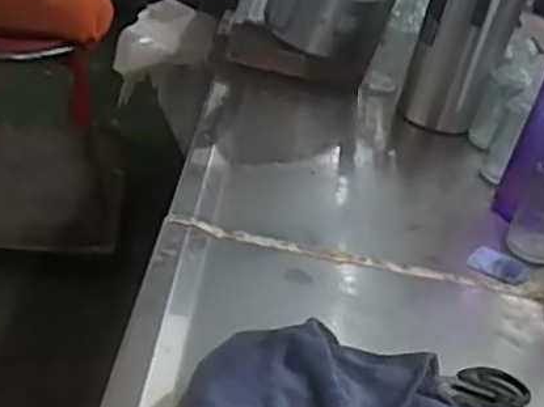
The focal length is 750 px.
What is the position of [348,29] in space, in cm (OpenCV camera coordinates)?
(10.2, -23.6, 104.2)

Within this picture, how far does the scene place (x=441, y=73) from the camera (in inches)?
38.80

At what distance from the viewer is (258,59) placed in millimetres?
1055

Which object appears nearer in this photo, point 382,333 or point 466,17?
point 382,333

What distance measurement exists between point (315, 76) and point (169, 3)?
4.452 ft

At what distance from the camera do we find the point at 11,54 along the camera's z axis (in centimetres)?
153.4

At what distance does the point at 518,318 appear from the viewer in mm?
676

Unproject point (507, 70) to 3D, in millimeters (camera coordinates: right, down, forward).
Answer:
(292, -165, 964)

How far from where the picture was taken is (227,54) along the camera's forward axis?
1.045 meters

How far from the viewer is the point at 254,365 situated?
48.7 cm

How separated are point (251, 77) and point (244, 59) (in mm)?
27

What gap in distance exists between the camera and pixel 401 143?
3.358ft

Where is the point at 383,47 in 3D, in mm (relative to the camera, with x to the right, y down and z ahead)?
(154, -217, 1071)

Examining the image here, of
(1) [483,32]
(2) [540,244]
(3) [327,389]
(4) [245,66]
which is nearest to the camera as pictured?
(3) [327,389]

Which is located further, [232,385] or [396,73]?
[396,73]

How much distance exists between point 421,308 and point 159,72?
1.552 meters

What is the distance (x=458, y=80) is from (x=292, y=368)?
1.957 ft

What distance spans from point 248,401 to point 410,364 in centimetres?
11.7

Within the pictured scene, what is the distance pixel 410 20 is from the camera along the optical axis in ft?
3.493

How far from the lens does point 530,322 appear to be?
26.61 inches

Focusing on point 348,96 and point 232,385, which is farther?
point 348,96

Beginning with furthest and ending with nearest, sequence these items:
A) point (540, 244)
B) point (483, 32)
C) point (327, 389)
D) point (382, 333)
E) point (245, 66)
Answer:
point (245, 66), point (483, 32), point (540, 244), point (382, 333), point (327, 389)

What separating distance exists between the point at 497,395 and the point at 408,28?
627 millimetres
